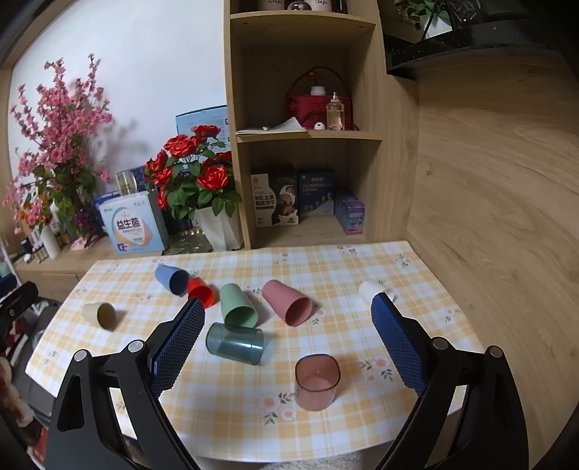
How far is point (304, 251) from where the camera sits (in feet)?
2.283

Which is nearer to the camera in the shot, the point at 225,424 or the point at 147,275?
the point at 225,424

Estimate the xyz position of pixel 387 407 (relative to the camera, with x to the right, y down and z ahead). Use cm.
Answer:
(16.7, 27.5, 26.4)

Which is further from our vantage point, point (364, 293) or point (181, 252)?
point (181, 252)

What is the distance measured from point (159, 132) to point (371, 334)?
109.8cm

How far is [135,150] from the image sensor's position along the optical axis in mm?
842

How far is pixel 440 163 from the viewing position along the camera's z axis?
47.0cm

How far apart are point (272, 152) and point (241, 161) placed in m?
0.297

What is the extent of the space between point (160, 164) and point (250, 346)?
1.761 ft

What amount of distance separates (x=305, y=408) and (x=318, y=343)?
0.143 m

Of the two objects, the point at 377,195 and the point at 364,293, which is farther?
the point at 377,195

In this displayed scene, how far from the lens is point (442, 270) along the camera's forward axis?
50.5 centimetres

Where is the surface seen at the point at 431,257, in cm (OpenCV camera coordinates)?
(42.9, 5.2, 55.9)

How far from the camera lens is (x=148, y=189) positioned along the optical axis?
2.008ft

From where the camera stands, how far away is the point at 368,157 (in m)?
0.672

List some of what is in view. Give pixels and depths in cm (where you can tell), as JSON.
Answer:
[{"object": "translucent pink square cup", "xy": [317, 381]}, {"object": "checked tabletop", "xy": [347, 275], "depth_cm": 58.2}]

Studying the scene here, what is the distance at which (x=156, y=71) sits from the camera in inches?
26.06

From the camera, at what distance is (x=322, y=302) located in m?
0.501
